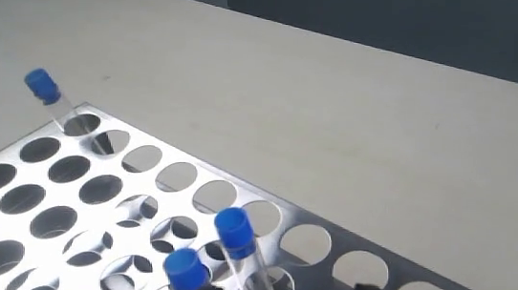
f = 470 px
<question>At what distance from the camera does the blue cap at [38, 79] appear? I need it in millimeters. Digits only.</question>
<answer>237</answer>
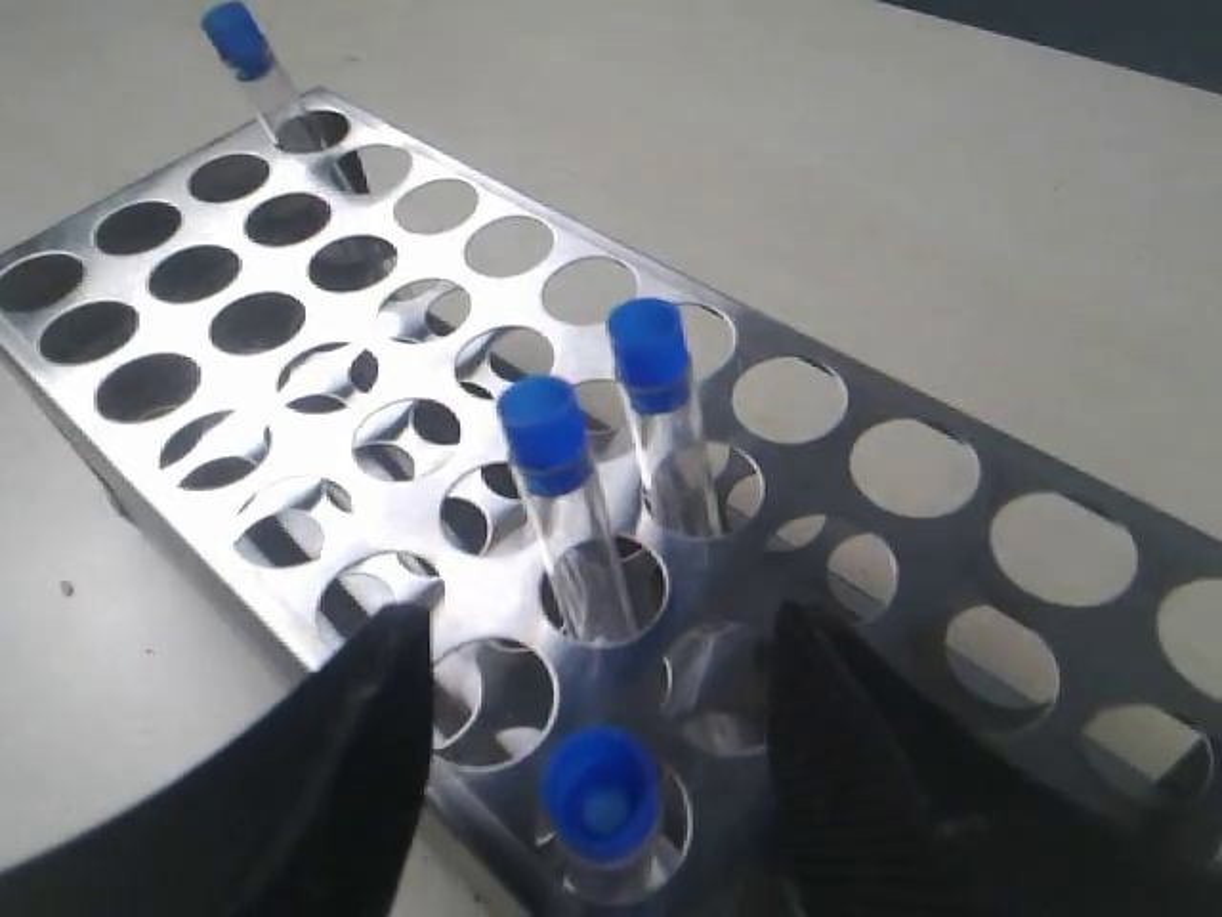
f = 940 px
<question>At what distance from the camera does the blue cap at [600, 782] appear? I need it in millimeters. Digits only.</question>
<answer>128</answer>
